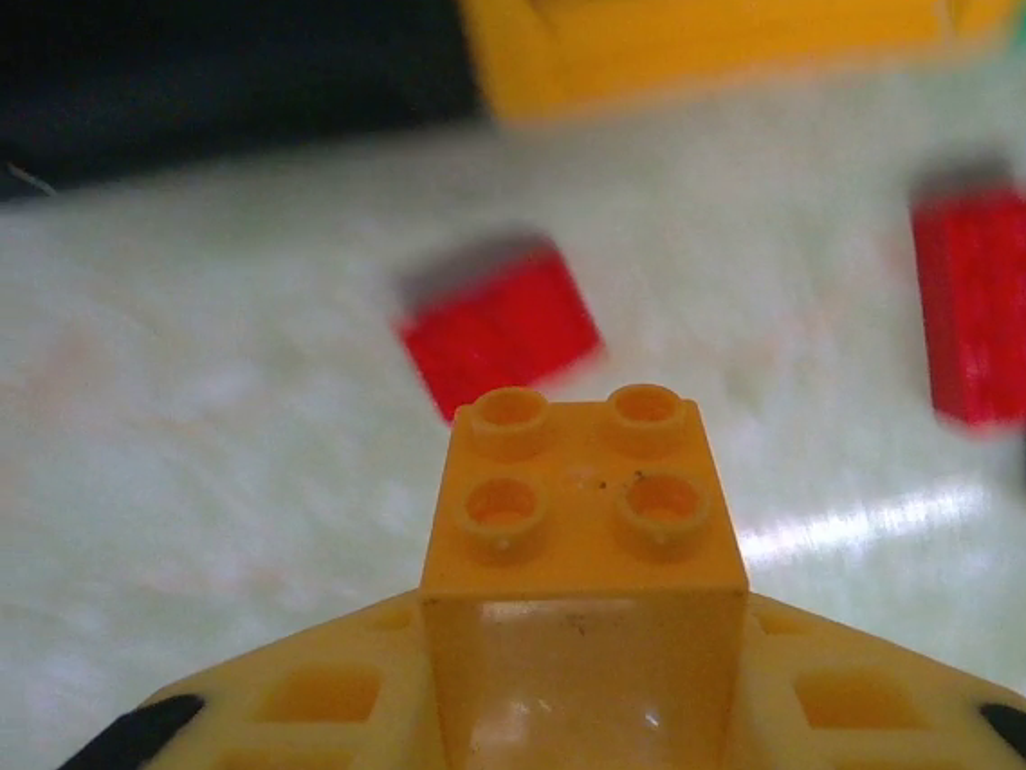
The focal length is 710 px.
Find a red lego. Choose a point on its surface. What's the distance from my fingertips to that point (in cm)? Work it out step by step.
Where the fingertips would meet: pixel (585, 583), depth ≈ 9.5 cm
Red lego: pixel (992, 246), depth ≈ 18.5 cm
Ahead = object depth − fingertip depth = 18.5 − 9.5 = 9.0 cm
Right of the fingertips ≈ 10.8 cm
Down from the fingertips ≈ -6.0 cm
Total distance = √(ahead² + right² + down²) = √(9.0² + 10.8² + (-6.0)²) = 15.3 cm
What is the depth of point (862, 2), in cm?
15.3
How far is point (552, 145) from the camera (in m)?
0.194
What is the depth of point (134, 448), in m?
0.206
